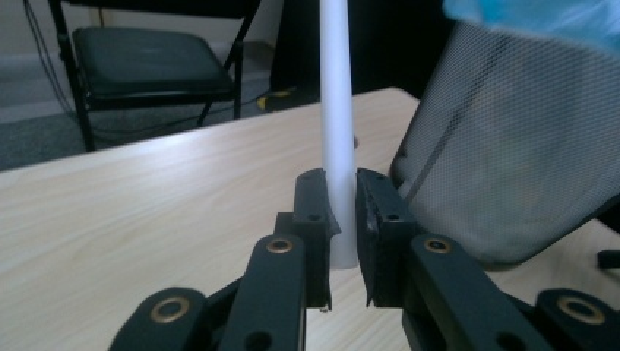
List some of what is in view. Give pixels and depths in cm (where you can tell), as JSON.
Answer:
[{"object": "mesh wall", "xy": [503, 146]}, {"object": "tube", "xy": [337, 132], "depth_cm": 10.6}]

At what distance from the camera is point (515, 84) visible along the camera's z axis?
0.763ft

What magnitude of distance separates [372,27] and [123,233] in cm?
138.9

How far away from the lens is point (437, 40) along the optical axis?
124.6 centimetres

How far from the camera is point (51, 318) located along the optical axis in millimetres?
204

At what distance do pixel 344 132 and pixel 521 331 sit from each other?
0.238ft

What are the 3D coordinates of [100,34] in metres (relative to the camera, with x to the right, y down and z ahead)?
(-0.634, -0.427, 0.950)

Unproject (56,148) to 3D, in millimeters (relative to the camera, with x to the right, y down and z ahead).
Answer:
(-915, -98, 1133)

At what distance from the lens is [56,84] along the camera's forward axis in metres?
1.16

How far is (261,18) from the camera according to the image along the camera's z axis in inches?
67.05

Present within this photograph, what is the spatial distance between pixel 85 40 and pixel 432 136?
1.04 meters

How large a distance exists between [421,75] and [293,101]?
660 millimetres

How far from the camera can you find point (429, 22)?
123.8 cm

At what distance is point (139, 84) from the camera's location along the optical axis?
82.7cm

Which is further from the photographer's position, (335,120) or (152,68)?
(152,68)

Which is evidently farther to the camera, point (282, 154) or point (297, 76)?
point (297, 76)

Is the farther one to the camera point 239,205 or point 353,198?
point 239,205

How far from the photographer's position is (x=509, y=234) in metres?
0.30
